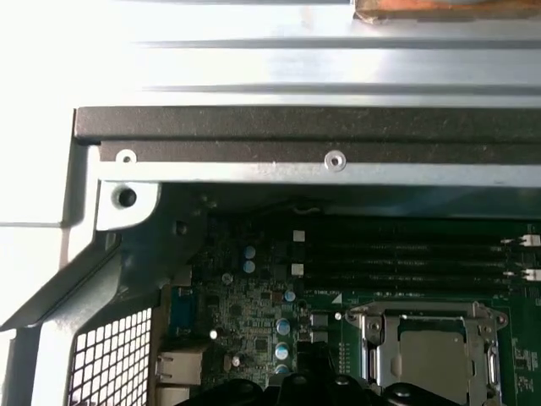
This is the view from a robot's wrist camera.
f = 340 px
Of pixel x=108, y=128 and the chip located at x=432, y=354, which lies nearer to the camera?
pixel x=108, y=128

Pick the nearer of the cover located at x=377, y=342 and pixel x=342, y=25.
the cover located at x=377, y=342

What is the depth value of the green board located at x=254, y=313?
about 21.8cm

